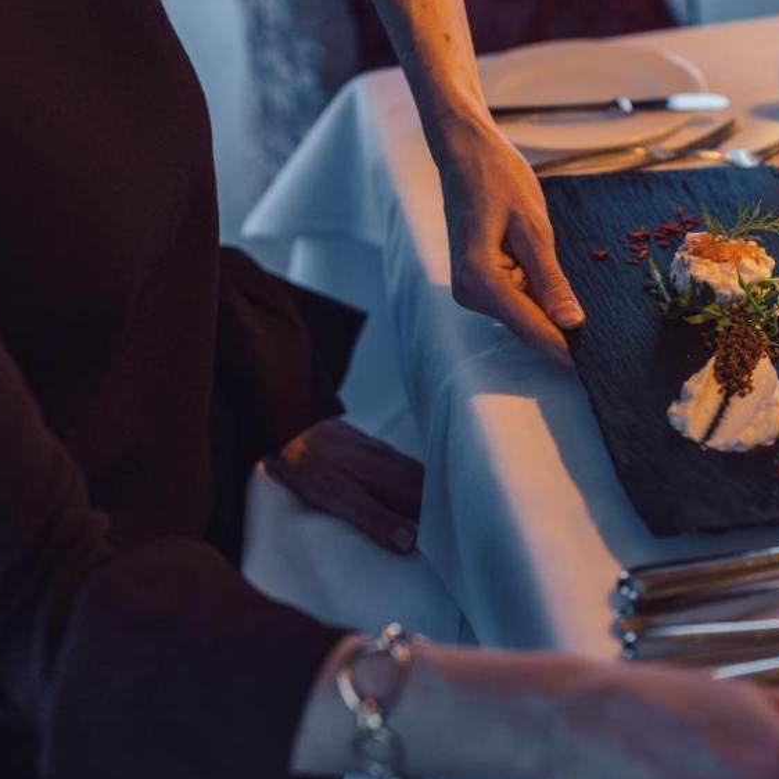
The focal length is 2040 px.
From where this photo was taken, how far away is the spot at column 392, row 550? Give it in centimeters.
111.1
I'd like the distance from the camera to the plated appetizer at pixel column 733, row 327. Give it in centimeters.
95.4
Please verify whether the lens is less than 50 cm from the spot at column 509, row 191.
No.
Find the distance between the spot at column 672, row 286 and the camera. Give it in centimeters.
98.5
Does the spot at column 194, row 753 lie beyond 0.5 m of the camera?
Yes.
